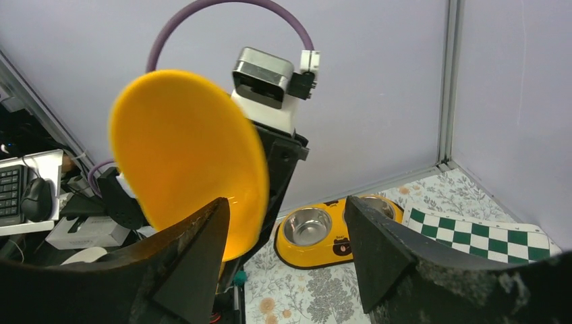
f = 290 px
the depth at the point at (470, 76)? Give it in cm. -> It's 74.3 cm away.
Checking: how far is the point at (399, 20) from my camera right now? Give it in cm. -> It's roughly 71.3 cm from the lens.
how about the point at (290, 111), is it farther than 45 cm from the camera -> No.
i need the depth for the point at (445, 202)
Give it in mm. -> About 813 mm.
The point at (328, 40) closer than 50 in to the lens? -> Yes.
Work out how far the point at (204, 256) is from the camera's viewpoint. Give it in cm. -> Looks like 10.7 cm.
